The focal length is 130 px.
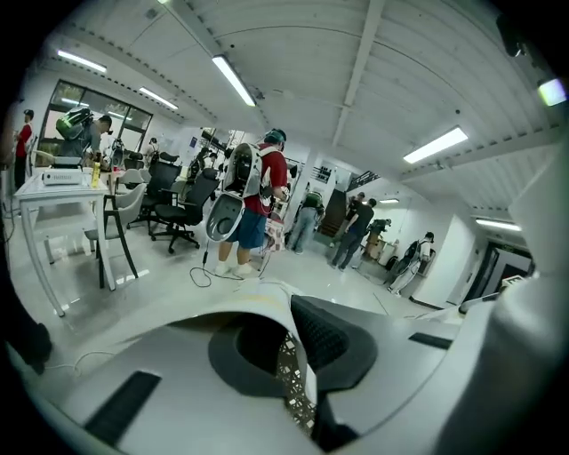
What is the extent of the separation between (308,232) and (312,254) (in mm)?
774

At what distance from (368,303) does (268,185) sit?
7.797 feet

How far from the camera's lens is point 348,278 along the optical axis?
262.9cm

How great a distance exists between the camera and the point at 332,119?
7.095 feet

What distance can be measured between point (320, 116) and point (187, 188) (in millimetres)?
2932

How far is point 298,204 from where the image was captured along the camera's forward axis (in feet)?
11.301

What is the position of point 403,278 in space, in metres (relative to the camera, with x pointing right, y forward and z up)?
(2.673, 2.418, -1.116)

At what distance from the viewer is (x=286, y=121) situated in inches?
110.97

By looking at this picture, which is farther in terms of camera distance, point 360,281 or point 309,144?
point 309,144

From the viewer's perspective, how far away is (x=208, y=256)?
1642 mm

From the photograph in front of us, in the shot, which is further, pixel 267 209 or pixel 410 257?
pixel 410 257

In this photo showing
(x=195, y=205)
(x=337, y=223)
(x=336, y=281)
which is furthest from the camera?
(x=337, y=223)

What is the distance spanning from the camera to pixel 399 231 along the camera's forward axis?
12.195 feet

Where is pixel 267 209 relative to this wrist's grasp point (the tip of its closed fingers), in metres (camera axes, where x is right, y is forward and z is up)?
(-0.193, 1.130, 0.250)

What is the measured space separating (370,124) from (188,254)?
3546mm

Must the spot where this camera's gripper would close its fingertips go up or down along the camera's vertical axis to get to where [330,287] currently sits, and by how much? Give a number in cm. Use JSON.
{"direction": "down", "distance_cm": 88.6}

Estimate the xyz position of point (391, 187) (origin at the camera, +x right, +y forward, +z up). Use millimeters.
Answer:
(3476, 3687, 1437)

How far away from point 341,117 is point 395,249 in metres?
3.909

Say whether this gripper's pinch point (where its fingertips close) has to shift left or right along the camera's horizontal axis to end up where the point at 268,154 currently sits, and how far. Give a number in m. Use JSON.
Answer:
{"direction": "left", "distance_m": 0.168}

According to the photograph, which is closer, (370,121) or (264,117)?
(370,121)

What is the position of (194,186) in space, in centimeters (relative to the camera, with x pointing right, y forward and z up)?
(-136.3, 169.7, 65.0)

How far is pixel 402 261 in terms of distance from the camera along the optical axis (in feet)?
8.506

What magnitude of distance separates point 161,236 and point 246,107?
326.7 cm

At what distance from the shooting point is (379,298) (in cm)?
216.2

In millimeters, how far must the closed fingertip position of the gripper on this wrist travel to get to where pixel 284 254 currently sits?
2577

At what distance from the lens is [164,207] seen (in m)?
1.375

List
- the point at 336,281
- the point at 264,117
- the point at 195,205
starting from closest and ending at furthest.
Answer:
the point at 195,205, the point at 336,281, the point at 264,117
